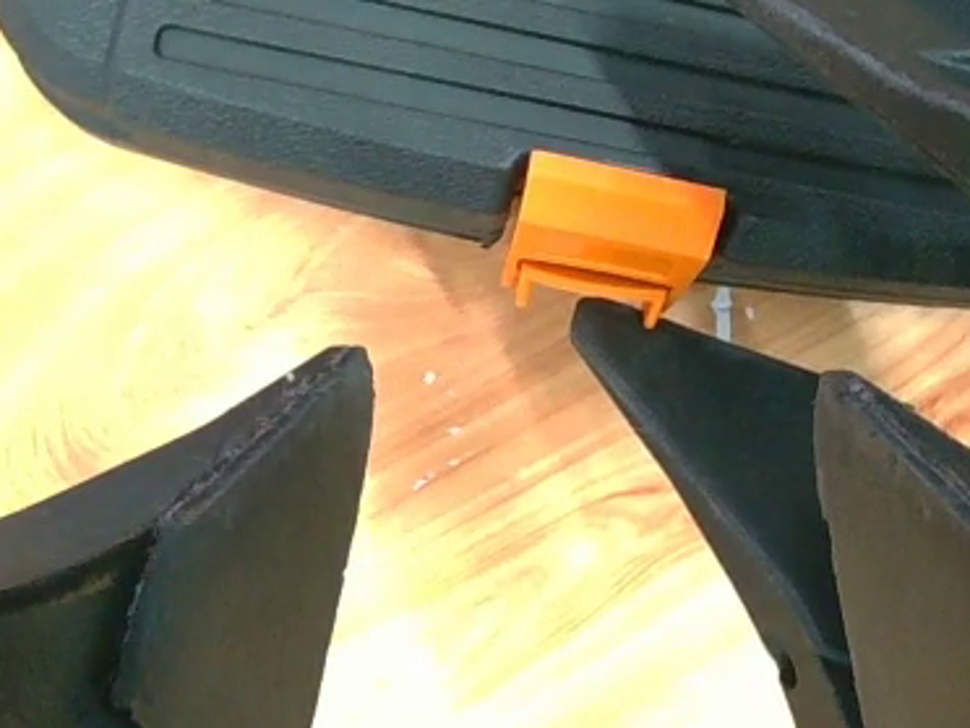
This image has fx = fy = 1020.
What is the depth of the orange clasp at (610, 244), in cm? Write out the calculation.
Real span ~ 3.8 cm
Endpoints: (510, 224), (706, 263)
Span in the image = sqrt((706 - 510)**2 + (263 - 224)**2) = 200 px
Depth = focal length * real span / span in the image = 1020 * 3.8 / 200 = 19.4 cm
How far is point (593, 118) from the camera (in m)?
0.190
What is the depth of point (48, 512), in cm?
8.7
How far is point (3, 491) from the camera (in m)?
0.233
